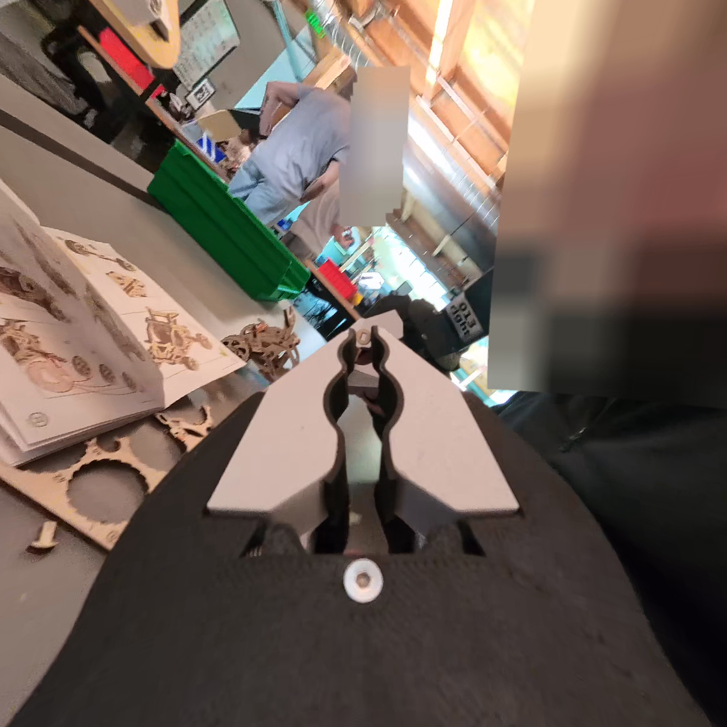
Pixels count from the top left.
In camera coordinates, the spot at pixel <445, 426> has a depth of 0.082 metres.
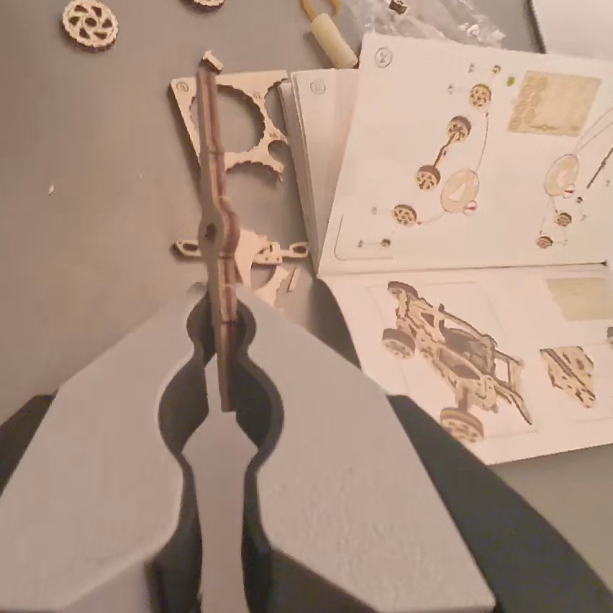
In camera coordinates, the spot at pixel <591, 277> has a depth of 0.305 metres.
